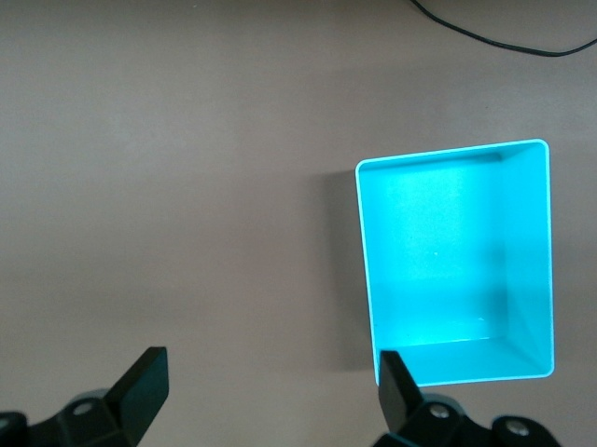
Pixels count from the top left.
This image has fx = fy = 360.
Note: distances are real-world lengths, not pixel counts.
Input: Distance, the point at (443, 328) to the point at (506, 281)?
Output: about 12.2 centimetres
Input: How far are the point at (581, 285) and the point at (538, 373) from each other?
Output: about 18.1 centimetres
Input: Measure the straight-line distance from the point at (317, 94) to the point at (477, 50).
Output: about 23.9 centimetres
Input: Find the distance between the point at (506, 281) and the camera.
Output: about 56.3 centimetres
